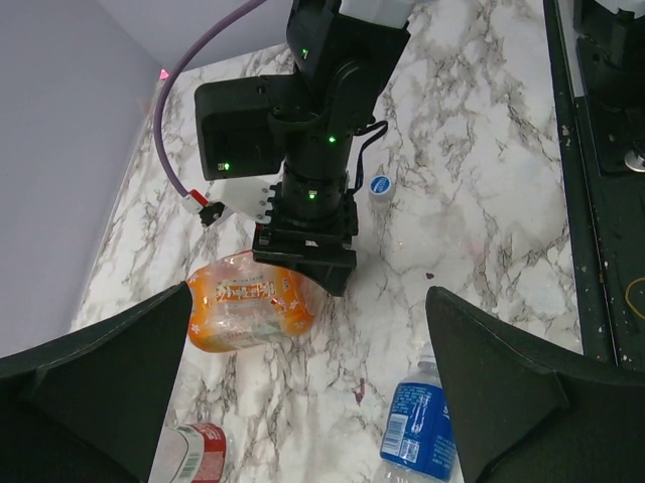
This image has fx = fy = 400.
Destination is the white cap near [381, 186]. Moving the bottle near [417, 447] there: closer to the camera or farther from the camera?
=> Farther
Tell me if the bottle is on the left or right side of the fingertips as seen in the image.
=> Right
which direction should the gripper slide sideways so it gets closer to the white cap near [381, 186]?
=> Right
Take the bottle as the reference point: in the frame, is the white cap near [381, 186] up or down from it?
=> Up
